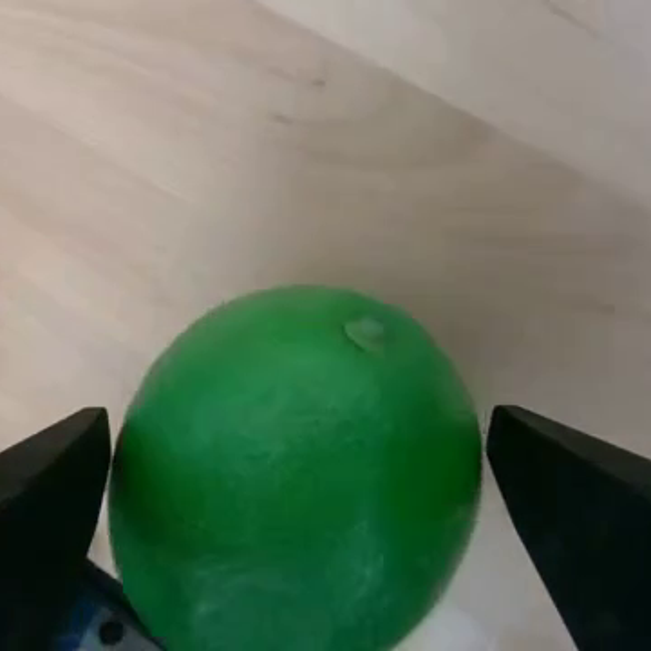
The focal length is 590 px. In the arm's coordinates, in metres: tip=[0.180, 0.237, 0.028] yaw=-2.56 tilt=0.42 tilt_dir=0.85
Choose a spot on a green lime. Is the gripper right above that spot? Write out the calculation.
Green lime: pixel (297, 481)
Where the gripper would land: (297, 428)
Error right in the image ≈ 0.007 m
Error up in the image ≈ 0.005 m, ignoring height (the point only appears below the landing spot because of the viewpoint)
Image right, in the arm's axes = (cos(yaw), sin(yaw)) = (cos(-2.56), sin(-2.56)) = (-0.836, -0.549)
Image up, in the arm's axes = (-sin(yaw), cos(yaw)) = (0.549, -0.836)
Move = error right × image right + error up × image up = 0.007 × (-0.836, -0.549) + 0.005 × (0.549, -0.836) = (-0.003, -0.008) m
New position = tip + move = (0.180, 0.237) + (-0.003, -0.008) = (0.177, 0.229) m
Distance to move = √((-0.003)² + (-0.008)²) = 0.009 m
Lined up (within 0.02 m)? 0.009 < 0.02, so yes
